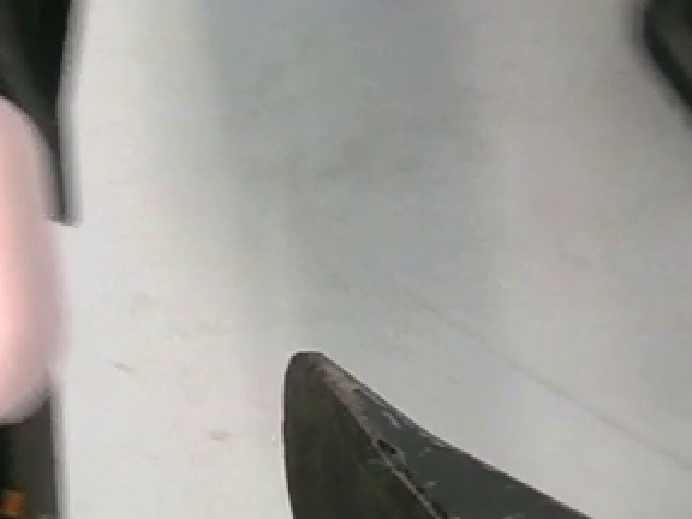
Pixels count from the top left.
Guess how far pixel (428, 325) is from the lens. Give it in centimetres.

32.6 centimetres or so.

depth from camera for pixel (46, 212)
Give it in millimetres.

About 193 millimetres.

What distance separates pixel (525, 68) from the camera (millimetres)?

Roughly 331 millimetres from the viewpoint.

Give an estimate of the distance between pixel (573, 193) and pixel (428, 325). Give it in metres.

Roughly 0.056 metres in a straight line.

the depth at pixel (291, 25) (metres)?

Approximately 0.345 metres.

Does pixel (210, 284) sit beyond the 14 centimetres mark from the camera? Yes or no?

Yes.

